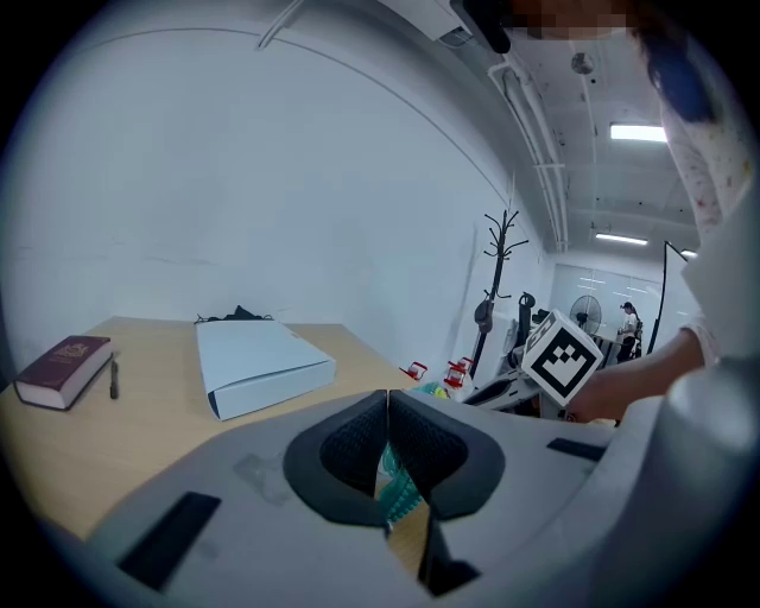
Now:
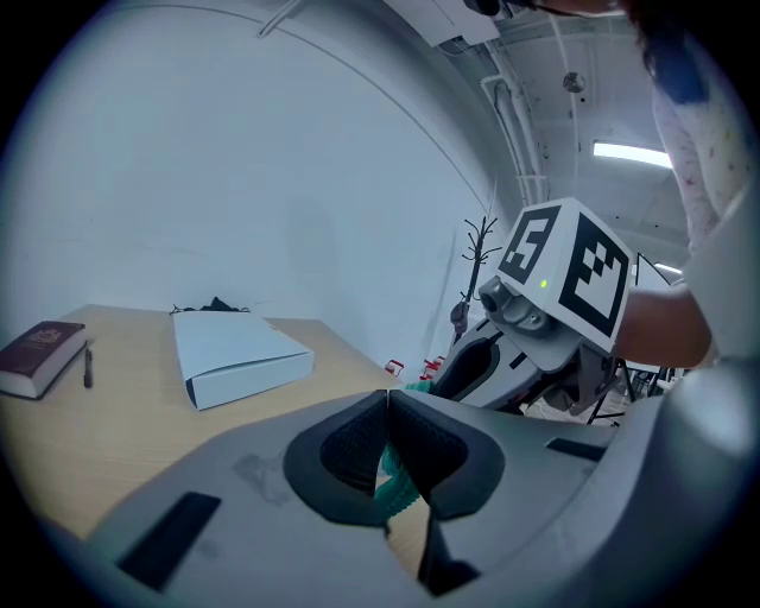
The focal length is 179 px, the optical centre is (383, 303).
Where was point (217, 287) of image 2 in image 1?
[240, 296]
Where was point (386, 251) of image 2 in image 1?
[406, 252]
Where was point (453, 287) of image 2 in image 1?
[475, 286]
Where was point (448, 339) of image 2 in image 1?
[472, 339]
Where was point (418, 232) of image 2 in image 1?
[437, 230]
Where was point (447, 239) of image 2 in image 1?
[467, 236]
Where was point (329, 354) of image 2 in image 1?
[351, 360]
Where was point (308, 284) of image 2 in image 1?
[328, 289]
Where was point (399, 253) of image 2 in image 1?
[419, 253]
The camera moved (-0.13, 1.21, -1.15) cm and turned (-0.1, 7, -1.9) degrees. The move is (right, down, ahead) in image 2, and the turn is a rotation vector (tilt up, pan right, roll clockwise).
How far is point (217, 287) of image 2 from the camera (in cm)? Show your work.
Same point in image 1: (240, 296)
Lens distortion: too large to triangulate
Estimated depth ~ 50.9 cm
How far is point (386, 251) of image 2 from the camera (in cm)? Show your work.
Same point in image 1: (406, 252)
Lens distortion: small
Without the rotation = (406, 252) rotated by (0.1, -7, 1.9) degrees = (386, 253)
Parallax in y = 253 - 251 = 2 px, too small to triangulate
Estimated depth ~ 99.6 cm
